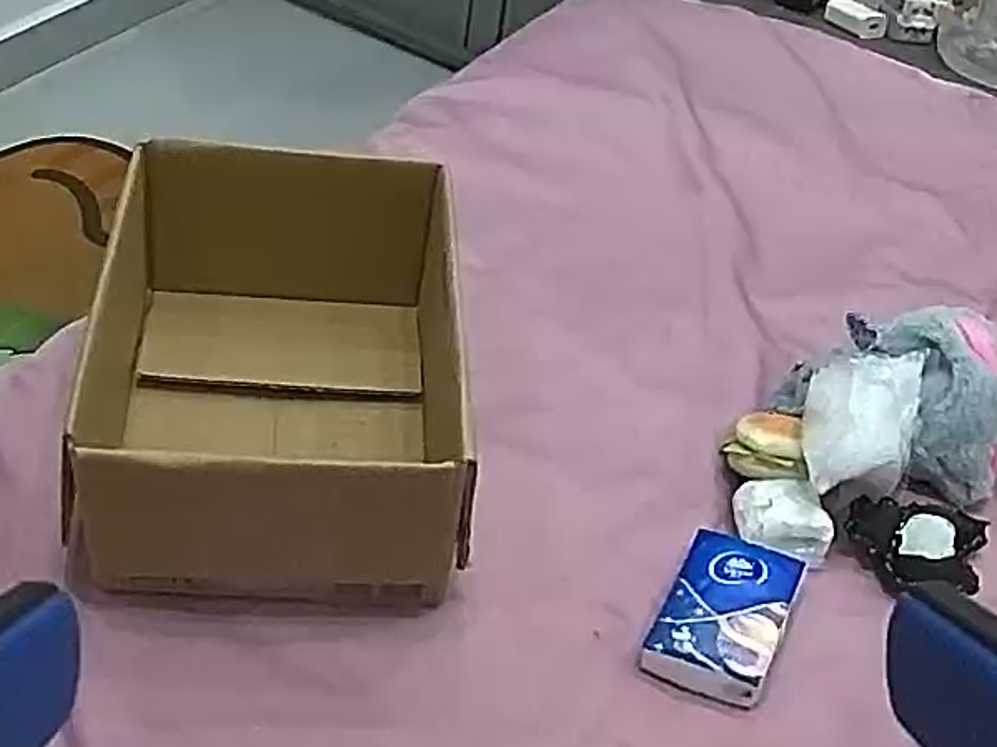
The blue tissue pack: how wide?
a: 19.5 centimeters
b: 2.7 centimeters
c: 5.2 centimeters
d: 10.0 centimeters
c
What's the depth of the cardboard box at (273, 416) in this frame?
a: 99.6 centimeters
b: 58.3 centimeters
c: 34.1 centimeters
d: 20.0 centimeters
b
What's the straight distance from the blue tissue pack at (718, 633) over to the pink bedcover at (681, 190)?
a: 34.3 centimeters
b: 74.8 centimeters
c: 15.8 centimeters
a
